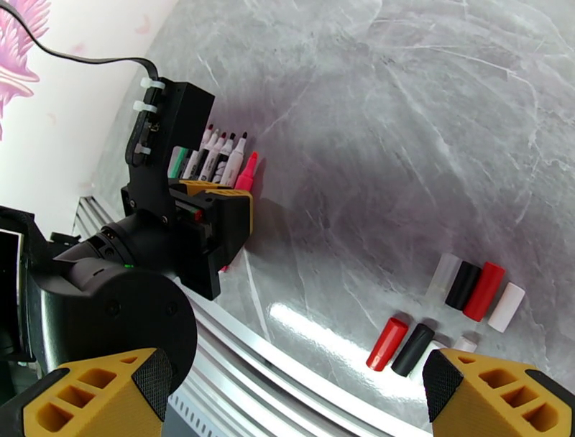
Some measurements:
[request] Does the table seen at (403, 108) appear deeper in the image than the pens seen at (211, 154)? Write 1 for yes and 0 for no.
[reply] 0
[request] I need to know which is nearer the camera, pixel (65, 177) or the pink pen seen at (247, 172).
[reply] The pink pen seen at (247, 172)
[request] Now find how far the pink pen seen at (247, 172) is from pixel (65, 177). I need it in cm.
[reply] 57.6 centimetres
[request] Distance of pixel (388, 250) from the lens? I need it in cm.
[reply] 21.6 centimetres
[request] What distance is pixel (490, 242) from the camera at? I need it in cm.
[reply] 17.6 centimetres
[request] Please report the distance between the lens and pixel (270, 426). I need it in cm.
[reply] 23.8 centimetres
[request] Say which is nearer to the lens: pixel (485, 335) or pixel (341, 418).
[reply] Pixel (485, 335)
